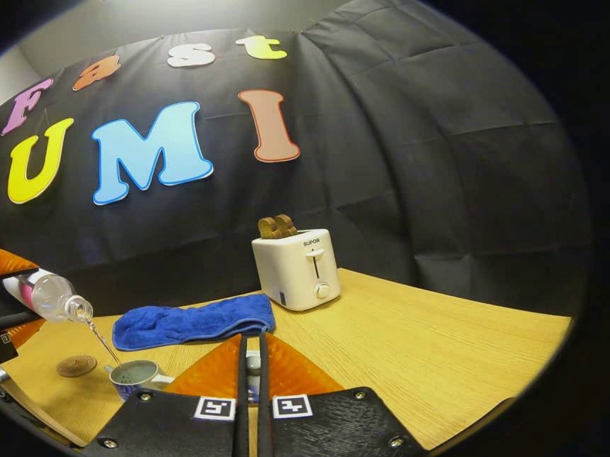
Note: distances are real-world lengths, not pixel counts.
est. distance the spot at pixel (x=300, y=216) to the spot at pixel (x=272, y=233) = 22.6 centimeters.
the spot at pixel (x=239, y=267) depth estimate = 61.1 centimeters.
distance between the spot at pixel (x=371, y=226) and the spot at pixel (x=300, y=348) = 52.2 centimeters.
the spot at pixel (x=300, y=348) camera depth = 27.9 centimeters.
the spot at pixel (x=364, y=194) distance from the spot at pixel (x=304, y=309) = 45.9 centimeters.
the spot at pixel (x=300, y=216) camera distance = 70.7 centimeters.
